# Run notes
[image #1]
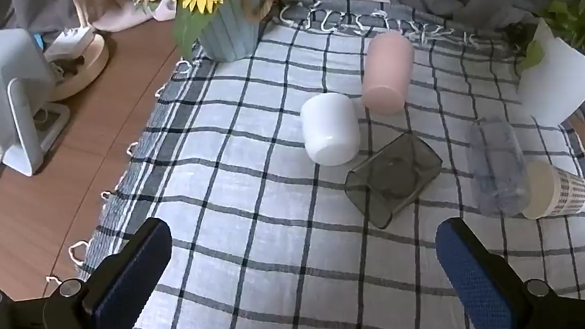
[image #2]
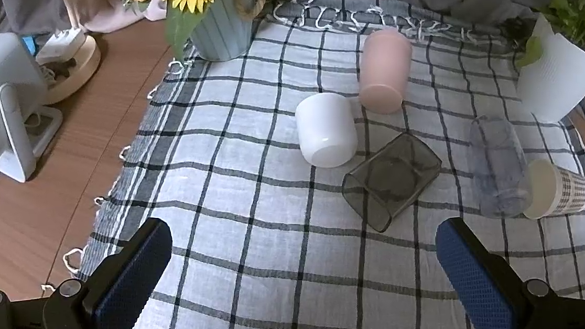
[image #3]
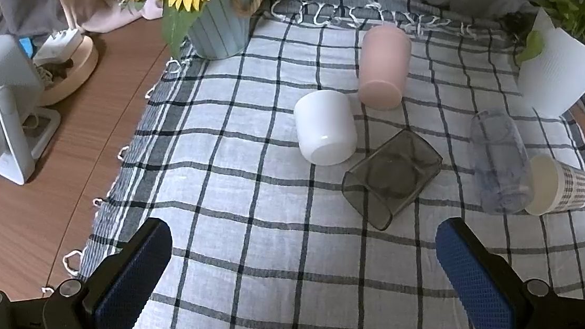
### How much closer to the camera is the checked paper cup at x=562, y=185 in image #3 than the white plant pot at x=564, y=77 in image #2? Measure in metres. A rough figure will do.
0.08

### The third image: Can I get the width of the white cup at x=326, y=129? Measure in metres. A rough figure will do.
0.06

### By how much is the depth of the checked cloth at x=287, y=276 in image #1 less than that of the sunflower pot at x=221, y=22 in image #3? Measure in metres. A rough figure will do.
0.13

